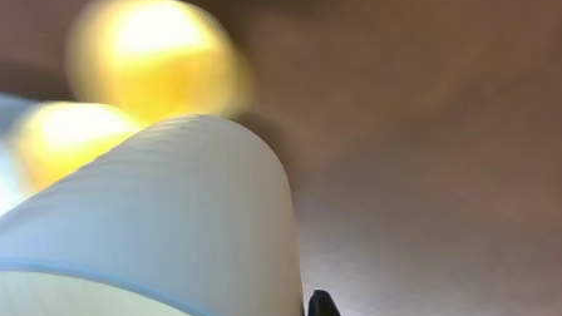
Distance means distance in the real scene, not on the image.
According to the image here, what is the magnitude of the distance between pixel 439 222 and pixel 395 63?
0.114 m

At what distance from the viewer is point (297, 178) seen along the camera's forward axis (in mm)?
297

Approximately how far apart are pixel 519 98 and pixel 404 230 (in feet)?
0.379

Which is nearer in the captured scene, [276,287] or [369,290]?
[276,287]

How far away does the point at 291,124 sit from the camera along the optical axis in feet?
0.965

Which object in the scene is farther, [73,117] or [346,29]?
[346,29]

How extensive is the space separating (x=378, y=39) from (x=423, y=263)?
0.160 metres

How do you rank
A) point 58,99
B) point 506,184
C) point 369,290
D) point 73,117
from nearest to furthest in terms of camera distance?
1. point 73,117
2. point 506,184
3. point 369,290
4. point 58,99

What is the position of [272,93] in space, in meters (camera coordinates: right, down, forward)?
(-0.005, -0.046, 0.294)

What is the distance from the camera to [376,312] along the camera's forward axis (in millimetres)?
295

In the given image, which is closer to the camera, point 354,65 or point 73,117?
point 73,117

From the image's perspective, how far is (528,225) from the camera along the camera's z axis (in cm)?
26.6

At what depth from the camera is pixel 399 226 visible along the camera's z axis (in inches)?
11.22

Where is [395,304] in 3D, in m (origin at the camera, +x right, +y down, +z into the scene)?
(0.084, 0.107, 0.291)

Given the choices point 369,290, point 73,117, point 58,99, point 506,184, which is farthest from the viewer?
point 58,99

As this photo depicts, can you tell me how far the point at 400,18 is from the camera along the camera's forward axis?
0.270 m

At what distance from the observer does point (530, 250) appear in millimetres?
268

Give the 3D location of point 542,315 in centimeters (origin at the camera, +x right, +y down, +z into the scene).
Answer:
(18.2, 11.0, 27.0)

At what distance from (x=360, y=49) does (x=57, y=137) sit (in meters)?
0.201

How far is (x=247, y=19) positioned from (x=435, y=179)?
173 mm

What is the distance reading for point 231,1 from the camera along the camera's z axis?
294mm

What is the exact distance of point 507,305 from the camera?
0.900 ft
